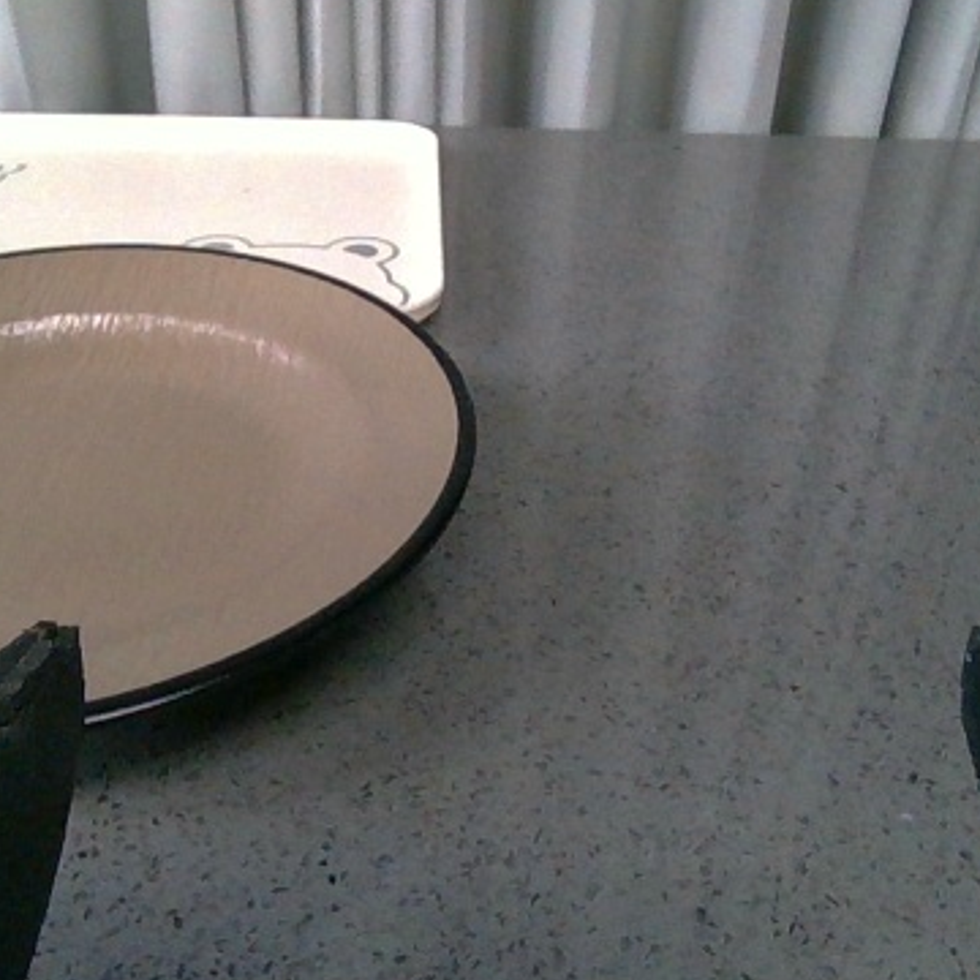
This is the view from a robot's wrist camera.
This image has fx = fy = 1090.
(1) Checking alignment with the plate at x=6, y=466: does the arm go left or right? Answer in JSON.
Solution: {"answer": "left"}
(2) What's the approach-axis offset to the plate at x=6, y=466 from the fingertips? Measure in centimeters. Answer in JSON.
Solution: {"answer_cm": 19.2}
